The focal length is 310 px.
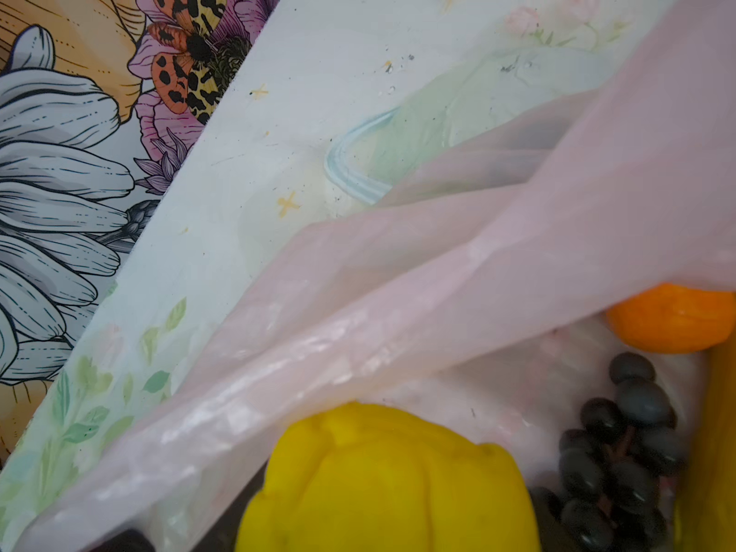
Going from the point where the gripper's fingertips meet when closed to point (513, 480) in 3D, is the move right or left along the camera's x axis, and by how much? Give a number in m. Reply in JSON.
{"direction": "right", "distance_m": 0.032}

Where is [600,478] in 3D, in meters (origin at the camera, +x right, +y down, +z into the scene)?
(0.099, 0.081, 0.122)

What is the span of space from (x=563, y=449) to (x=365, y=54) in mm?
318

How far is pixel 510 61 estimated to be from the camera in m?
0.232

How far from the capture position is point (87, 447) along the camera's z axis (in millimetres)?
274

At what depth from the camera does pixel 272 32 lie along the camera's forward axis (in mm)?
350

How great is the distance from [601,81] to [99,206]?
0.470 metres

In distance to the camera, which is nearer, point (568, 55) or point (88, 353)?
point (568, 55)

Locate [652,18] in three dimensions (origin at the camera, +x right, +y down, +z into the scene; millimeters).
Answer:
(187, -158, 202)

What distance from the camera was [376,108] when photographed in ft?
0.874

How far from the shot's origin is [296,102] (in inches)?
12.01

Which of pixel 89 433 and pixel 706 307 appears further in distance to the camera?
pixel 89 433

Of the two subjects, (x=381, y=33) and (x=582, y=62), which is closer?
(x=582, y=62)

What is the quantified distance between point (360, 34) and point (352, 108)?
0.079m

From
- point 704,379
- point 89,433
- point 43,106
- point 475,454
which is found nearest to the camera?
point 475,454

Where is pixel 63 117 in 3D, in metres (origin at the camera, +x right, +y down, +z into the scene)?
(-0.282, -0.137, 0.313)

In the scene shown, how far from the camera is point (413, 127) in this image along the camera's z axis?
0.247 meters

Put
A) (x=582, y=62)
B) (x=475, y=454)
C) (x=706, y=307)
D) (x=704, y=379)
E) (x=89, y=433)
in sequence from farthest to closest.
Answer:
(x=89, y=433) > (x=582, y=62) > (x=704, y=379) > (x=706, y=307) > (x=475, y=454)

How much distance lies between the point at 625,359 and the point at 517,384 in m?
0.052

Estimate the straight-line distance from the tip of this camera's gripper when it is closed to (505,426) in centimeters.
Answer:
10.5

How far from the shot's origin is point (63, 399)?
0.995 feet

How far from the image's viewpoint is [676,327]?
0.121 meters

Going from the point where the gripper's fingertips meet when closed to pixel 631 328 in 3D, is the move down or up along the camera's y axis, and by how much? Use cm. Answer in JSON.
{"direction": "up", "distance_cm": 3.3}

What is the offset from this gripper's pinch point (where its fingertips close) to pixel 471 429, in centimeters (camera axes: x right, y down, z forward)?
(5.5, 2.7, 7.8)

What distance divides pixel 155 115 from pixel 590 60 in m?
0.421

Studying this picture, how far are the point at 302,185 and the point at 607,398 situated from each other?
0.252 m

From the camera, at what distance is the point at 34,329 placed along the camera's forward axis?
34.2cm
